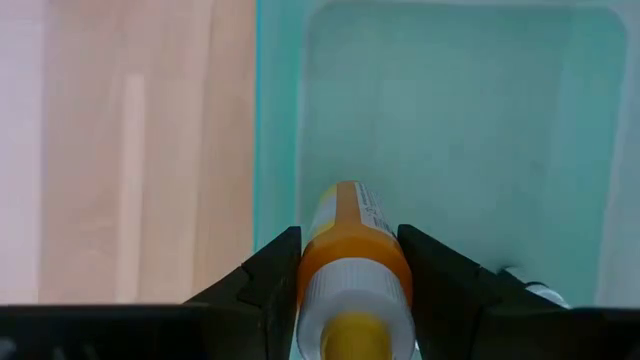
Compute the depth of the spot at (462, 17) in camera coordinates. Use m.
~0.173 m
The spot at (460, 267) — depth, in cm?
~7.3 cm
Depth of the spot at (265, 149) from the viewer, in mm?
~186 mm
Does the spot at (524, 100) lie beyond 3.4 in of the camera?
Yes
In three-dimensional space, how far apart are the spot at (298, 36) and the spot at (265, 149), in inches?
~2.6 in
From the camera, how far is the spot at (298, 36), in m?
~0.180 m
